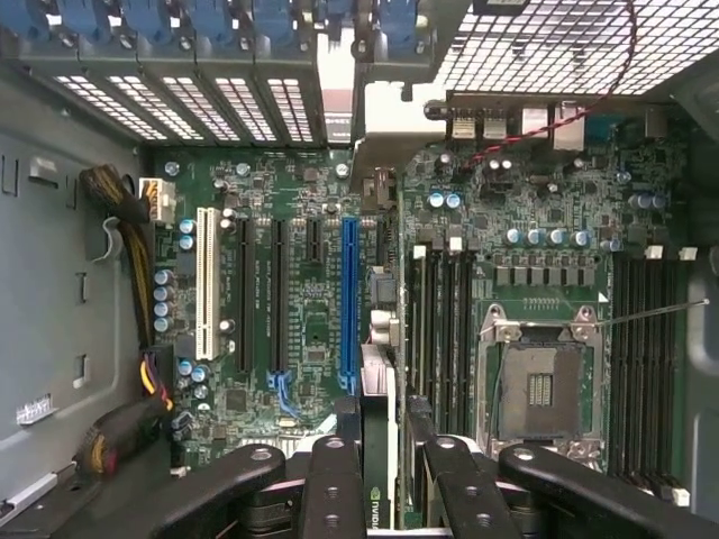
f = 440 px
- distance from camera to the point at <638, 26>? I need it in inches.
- It's about 6.4 inches away.
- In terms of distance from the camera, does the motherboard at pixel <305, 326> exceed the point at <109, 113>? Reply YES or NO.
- YES
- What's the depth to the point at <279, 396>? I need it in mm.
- Estimated at 245 millimeters.
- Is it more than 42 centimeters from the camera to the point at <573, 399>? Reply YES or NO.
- NO
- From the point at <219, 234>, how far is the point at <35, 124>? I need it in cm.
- Somewhere around 10.4 centimeters.
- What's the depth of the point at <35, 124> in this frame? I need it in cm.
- It's about 17.1 centimeters away.
